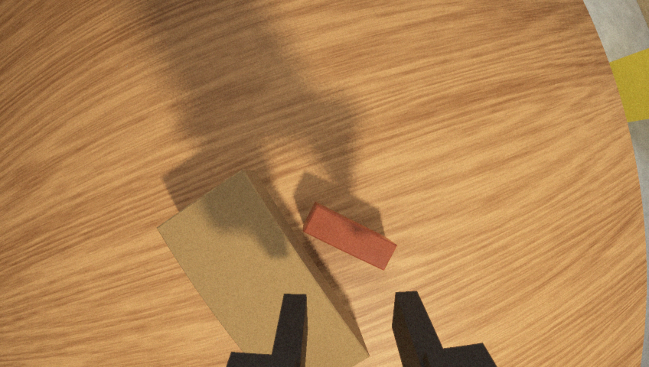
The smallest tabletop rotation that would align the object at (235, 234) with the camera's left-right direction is 58 deg.
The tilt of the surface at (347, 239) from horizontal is 0 deg.
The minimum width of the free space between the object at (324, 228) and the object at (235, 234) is 0.7 centimeters.
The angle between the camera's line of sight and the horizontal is 86 deg.
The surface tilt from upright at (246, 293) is 90 deg.
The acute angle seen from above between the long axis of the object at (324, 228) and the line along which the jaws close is 27 deg.
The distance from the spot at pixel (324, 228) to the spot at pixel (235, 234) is 4.7 centimeters.
